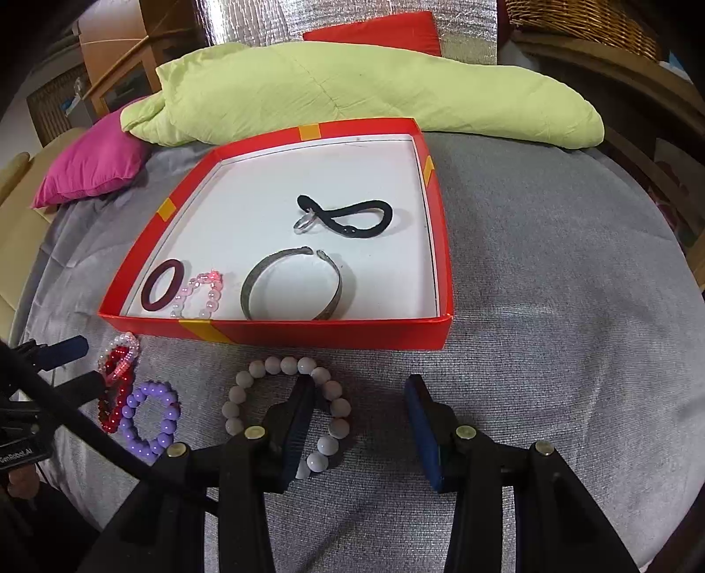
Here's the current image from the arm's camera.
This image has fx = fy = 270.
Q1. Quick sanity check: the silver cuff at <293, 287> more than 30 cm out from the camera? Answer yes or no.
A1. No

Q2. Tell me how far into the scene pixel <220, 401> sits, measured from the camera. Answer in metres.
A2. 0.133

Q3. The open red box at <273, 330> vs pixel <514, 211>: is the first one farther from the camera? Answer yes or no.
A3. No

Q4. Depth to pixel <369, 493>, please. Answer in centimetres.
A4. 10.2

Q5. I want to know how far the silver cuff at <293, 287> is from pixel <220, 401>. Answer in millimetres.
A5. 80

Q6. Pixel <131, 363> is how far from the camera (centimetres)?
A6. 15.1

